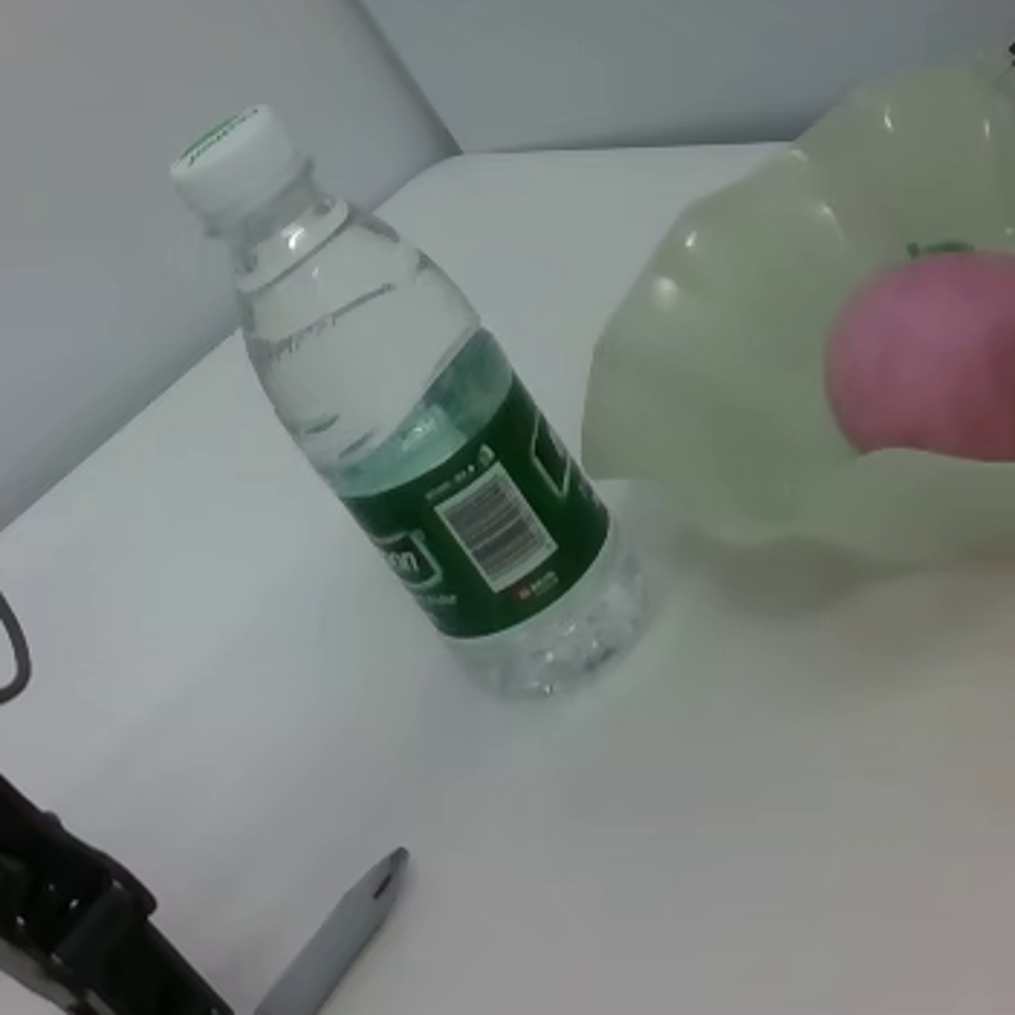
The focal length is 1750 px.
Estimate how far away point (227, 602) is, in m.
0.647
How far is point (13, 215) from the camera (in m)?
0.854
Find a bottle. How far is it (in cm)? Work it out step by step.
Position in the image: (383, 374)
Endpoints: (220, 129), (584, 675)
Size in pixels = √((584 - 220)² + (675 - 129)²) = 656 px
Physical size ≈ 17.6 cm
Depth = focal length · physical size / size in pixels = 1750 · 17.6 / 656 = 47.0 cm
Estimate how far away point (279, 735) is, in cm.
55.1
